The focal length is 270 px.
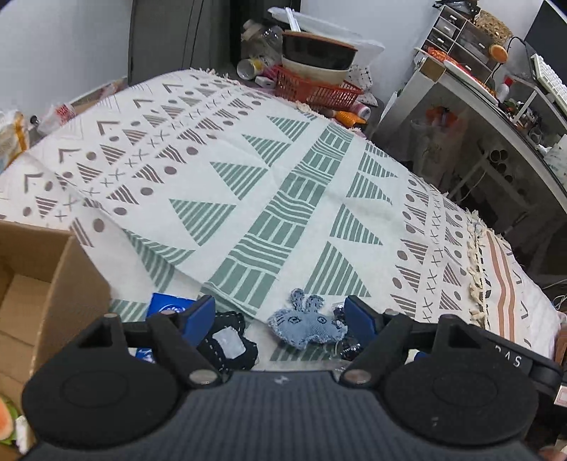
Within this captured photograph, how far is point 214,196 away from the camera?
0.311 metres

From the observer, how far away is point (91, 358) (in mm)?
56

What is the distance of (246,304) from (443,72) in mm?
485

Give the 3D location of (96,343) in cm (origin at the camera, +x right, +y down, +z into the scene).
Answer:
(-6.6, 3.8, 7.2)

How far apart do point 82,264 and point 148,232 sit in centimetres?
10.9

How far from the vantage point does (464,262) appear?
0.372 meters

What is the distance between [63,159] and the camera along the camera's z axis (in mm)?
278

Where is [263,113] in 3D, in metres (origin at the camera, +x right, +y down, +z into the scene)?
(-0.032, -0.222, 0.440)

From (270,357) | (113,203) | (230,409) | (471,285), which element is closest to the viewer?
(230,409)

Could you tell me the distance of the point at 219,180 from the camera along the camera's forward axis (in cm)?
32.8

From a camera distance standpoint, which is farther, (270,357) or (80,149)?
(80,149)

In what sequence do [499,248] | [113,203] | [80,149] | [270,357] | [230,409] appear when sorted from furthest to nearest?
1. [499,248]
2. [80,149]
3. [113,203]
4. [270,357]
5. [230,409]

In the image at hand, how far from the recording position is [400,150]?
33.10 inches

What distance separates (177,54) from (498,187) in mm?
1536

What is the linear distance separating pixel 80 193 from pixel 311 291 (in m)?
0.289

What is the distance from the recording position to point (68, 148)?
0.291m

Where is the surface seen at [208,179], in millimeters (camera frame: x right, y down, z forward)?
(-92, -73, 324)

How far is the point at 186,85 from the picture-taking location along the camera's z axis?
1.460ft

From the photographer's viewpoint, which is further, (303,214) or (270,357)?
(303,214)

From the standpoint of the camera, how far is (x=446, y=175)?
726mm

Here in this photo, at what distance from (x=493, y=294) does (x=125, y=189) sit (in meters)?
0.585

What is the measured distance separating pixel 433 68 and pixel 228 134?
380 millimetres

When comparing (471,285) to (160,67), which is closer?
(471,285)
